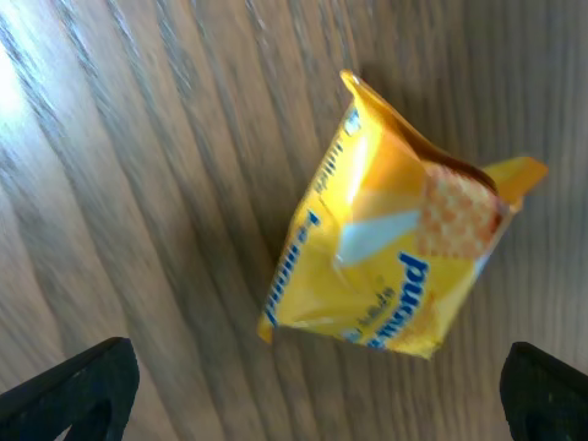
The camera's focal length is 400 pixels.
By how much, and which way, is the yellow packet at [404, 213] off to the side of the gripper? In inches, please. The off-center distance of the yellow packet at [404, 213] from the gripper centerline is 0.9 in right.
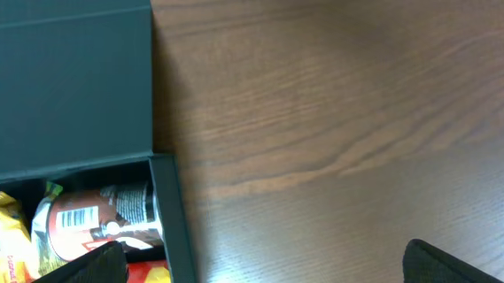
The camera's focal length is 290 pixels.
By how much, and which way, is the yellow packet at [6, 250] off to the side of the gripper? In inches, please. The off-center distance of the yellow packet at [6, 250] from the gripper centerline is 9.3 in left.
